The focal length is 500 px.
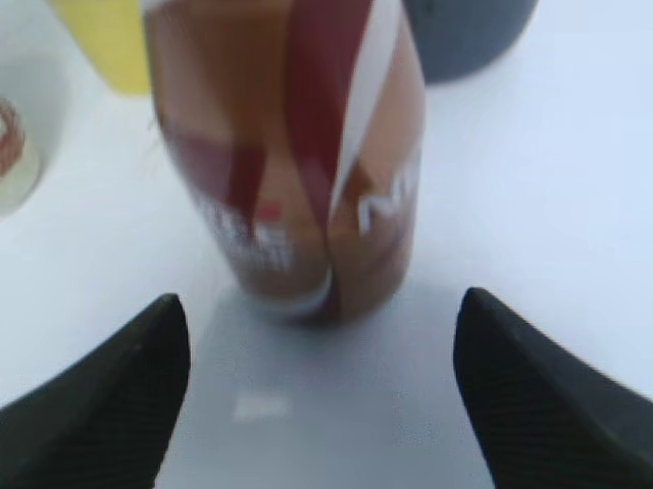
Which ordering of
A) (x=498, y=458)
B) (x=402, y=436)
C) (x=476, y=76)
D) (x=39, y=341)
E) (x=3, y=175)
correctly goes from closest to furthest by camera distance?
(x=498, y=458)
(x=402, y=436)
(x=39, y=341)
(x=3, y=175)
(x=476, y=76)

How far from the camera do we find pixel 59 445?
0.07m

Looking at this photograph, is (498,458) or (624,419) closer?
(624,419)

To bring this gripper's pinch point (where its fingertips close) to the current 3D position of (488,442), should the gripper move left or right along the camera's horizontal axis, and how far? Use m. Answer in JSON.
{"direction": "right", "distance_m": 0.034}

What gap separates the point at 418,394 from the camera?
0.439ft

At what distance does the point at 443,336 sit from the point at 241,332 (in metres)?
0.06

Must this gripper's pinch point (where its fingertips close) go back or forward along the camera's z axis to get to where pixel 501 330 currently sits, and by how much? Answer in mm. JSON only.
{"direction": "back", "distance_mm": 26}

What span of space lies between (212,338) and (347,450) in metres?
0.05

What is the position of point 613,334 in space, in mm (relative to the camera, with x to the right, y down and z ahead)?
(78, 30, 138)

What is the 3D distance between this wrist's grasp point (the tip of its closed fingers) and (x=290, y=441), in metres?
0.03

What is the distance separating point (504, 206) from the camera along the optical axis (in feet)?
0.54

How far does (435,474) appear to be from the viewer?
123 millimetres

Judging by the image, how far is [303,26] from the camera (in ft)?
0.23

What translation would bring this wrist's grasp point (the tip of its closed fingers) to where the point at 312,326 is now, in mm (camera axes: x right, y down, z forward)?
(-4, 4, 26)

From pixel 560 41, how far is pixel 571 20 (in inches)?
0.62

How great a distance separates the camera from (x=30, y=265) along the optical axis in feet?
0.55

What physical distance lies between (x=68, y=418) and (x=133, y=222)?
111mm

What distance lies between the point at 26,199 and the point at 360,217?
0.14m

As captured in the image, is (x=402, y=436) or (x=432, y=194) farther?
(x=432, y=194)

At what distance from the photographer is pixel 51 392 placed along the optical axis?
7.9 cm

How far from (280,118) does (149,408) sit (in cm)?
6.2

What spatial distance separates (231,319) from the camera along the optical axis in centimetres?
15.0

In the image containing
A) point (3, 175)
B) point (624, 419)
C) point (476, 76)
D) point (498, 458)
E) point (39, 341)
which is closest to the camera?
point (624, 419)

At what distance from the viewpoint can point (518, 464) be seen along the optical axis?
0.288 ft

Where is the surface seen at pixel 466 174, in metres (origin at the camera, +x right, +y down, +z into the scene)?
(0.048, -0.018, 0.173)

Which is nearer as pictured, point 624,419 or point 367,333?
point 624,419

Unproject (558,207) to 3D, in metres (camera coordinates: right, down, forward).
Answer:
(0.074, -0.006, 0.162)
